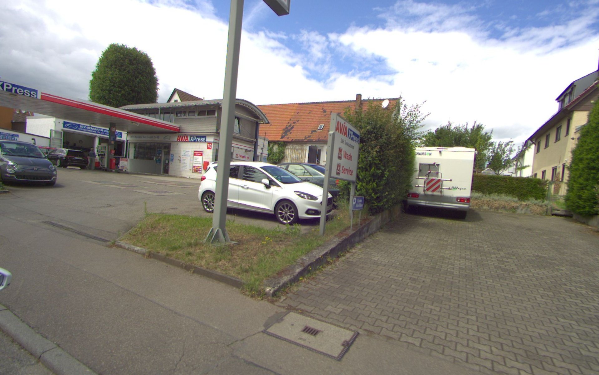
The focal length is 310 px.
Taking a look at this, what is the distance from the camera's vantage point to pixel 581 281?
218 inches

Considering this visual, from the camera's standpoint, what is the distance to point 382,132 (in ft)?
26.4

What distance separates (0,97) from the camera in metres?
18.3

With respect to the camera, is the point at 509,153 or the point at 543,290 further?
the point at 509,153

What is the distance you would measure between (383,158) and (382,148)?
0.25 metres

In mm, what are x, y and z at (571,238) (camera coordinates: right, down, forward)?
(8299, 1255, 9456)

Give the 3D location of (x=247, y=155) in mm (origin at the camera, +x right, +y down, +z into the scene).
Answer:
(-5001, -3581, 28693)

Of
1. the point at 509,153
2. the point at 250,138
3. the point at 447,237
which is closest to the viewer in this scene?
the point at 447,237

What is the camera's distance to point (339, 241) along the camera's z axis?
19.9 ft

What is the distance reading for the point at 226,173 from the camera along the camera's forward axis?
201 inches

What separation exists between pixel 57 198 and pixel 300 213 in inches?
315

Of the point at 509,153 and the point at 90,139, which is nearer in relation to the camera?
the point at 509,153

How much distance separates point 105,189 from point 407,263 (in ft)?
38.9

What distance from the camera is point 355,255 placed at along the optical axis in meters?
6.13

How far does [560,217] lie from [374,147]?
12.6 metres

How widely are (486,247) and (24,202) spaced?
503 inches

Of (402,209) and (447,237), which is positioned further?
(402,209)

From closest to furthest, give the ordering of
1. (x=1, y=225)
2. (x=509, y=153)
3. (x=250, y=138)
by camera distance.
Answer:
(x=1, y=225) → (x=509, y=153) → (x=250, y=138)

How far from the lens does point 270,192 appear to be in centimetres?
791

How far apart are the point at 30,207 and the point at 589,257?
46.6ft

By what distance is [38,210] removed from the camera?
314 inches

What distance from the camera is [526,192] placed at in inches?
610

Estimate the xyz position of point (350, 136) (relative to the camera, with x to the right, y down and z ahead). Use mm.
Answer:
(1140, -1305, 7044)
